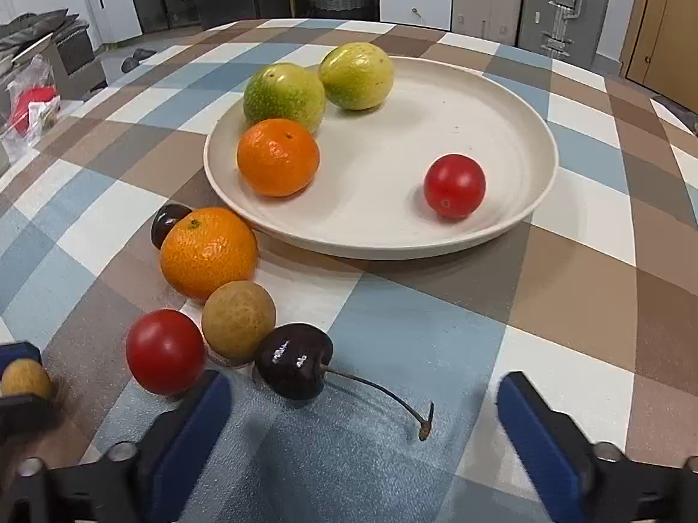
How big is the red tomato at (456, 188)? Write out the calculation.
Real span ~ 2.8 cm
Edge pixels: (432, 164), (476, 208)
Span in pixels = sqrt((476 - 432)**2 + (208 - 164)**2) = 62 px
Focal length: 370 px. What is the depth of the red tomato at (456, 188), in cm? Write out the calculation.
Depth = focal length * real span / span in pixels = 370 * 2.8 / 62 = 16.7 cm
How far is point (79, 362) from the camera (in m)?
0.135
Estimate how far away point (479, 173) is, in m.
0.159
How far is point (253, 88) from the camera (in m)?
0.177
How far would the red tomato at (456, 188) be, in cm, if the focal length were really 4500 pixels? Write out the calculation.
Depth = focal length * real span / span in pixels = 4500 * 2.8 / 62 = 203.2 cm
